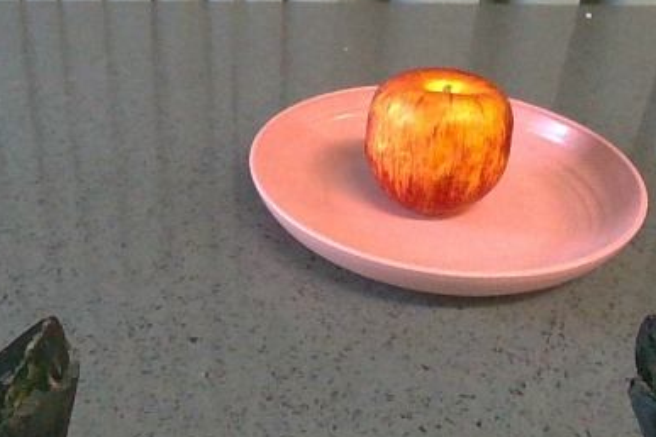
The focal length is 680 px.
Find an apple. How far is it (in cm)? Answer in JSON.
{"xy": [439, 122], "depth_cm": 30.3}
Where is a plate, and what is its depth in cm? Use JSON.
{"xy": [568, 204], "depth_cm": 34.6}
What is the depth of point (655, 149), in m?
0.426
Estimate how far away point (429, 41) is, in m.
0.615
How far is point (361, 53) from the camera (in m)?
0.581
